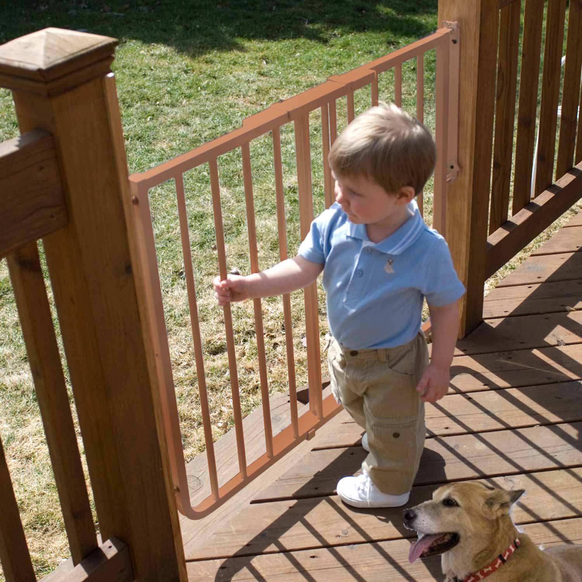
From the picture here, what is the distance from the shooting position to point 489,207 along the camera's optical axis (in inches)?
138

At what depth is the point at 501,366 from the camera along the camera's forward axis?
3.32m

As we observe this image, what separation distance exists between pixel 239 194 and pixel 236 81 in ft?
7.92

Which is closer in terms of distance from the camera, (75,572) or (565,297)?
(75,572)

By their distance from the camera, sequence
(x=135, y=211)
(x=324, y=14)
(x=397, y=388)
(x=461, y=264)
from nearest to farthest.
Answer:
1. (x=135, y=211)
2. (x=397, y=388)
3. (x=461, y=264)
4. (x=324, y=14)

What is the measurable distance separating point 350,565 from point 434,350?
730mm

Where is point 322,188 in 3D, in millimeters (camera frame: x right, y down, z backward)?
(224, -723, -5727)

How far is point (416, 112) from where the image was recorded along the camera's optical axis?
9.34 feet

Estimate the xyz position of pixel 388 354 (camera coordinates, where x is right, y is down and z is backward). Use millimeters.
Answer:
(287, 186, -2383)

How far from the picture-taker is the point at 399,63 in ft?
8.76

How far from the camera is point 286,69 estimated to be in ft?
25.7

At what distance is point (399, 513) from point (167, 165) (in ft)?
4.59

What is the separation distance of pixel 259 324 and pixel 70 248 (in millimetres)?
919

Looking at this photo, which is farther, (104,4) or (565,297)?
(104,4)

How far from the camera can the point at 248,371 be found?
401 cm

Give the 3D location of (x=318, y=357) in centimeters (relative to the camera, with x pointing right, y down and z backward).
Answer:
(10, 23, -283)

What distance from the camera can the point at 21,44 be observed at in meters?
1.54

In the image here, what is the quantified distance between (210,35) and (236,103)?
190cm

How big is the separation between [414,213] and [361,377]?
20.6 inches

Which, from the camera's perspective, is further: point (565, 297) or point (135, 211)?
point (565, 297)

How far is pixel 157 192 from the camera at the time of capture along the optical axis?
568 centimetres

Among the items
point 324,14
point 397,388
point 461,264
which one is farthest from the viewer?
point 324,14

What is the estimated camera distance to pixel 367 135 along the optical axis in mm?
1980
